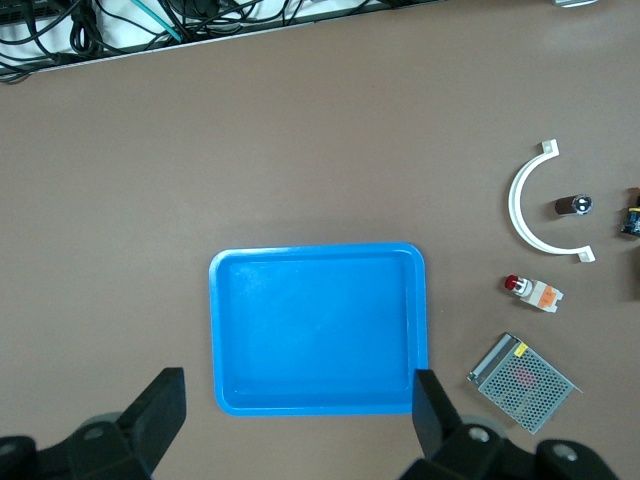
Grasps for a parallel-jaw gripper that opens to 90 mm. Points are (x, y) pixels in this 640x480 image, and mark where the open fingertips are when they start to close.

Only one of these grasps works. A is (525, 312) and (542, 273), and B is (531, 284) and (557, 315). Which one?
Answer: A

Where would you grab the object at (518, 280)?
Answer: [[521, 307], [536, 274]]

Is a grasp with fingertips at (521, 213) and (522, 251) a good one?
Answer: No

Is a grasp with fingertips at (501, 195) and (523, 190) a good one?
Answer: Yes

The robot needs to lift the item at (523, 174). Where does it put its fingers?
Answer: [[503, 221], [523, 214]]

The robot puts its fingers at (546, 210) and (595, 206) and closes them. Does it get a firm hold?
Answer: Yes

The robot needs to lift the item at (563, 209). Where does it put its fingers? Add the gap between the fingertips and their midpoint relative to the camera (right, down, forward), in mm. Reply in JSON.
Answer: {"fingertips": [[561, 189], [579, 223]], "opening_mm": 59, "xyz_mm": [382, -59, 595]}

